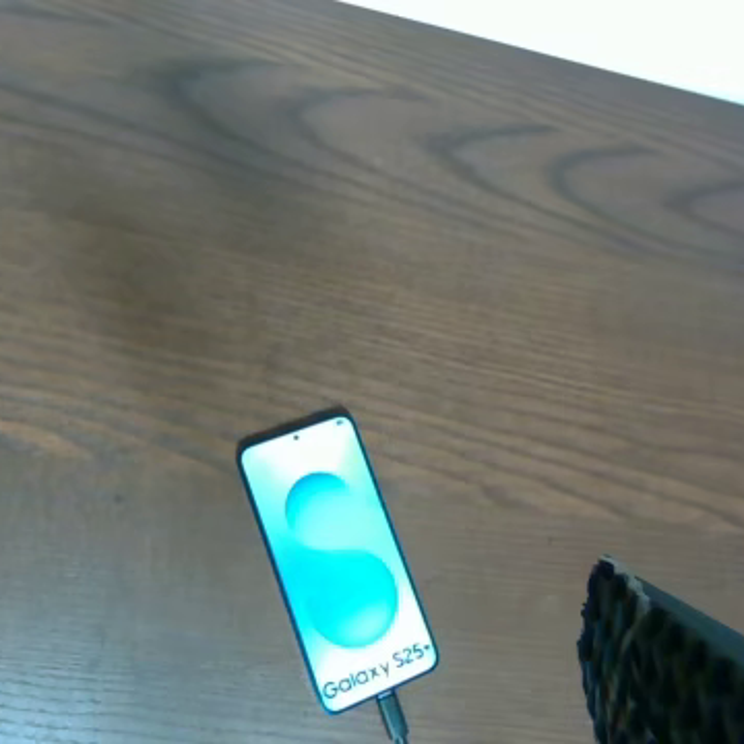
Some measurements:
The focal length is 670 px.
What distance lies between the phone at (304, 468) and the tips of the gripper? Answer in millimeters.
304

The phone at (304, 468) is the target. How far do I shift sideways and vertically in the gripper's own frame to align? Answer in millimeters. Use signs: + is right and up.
(19, -154)

